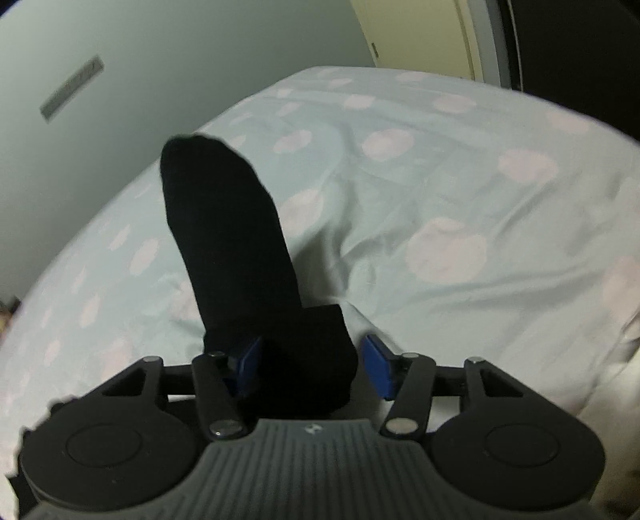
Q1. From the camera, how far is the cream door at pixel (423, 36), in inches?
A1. Approximately 47.0 inches.

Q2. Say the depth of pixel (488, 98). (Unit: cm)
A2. 34.2 centimetres, roughly.

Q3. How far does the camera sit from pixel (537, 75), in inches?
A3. About 34.8 inches.

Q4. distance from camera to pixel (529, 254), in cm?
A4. 18.1 centimetres.

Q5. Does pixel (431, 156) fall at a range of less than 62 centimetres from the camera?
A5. Yes.

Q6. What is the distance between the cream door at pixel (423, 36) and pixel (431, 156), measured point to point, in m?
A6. Around 1.514 metres.

